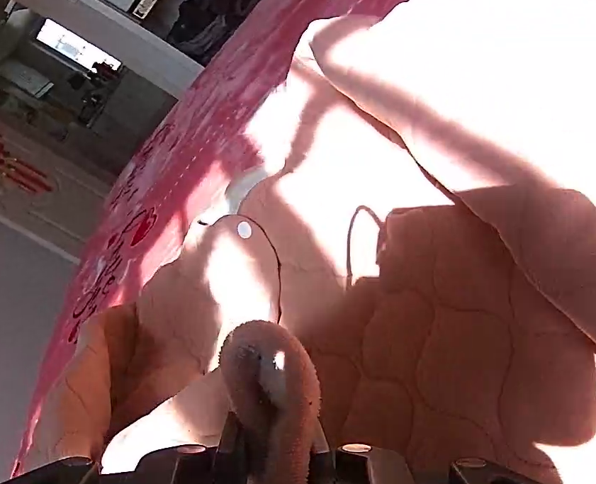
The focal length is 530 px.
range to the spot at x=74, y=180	290.7 centimeters
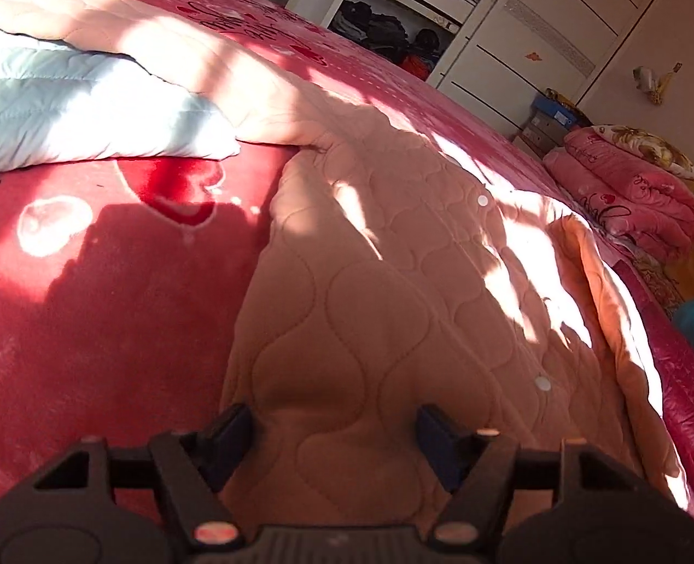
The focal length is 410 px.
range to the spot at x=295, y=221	19.2 centimeters
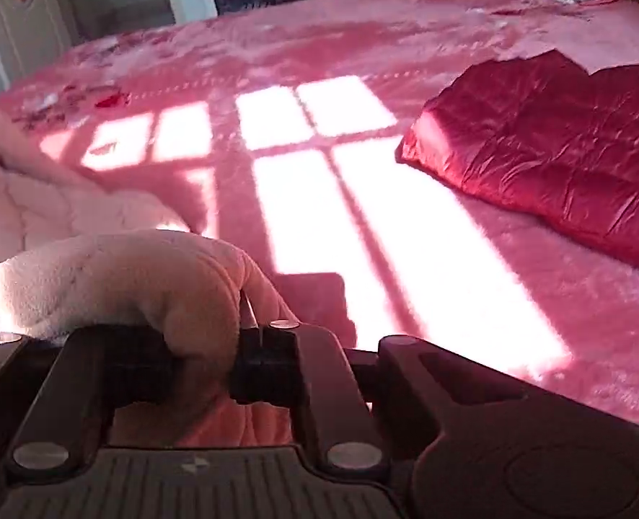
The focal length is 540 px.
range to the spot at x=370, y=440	6.7 centimeters
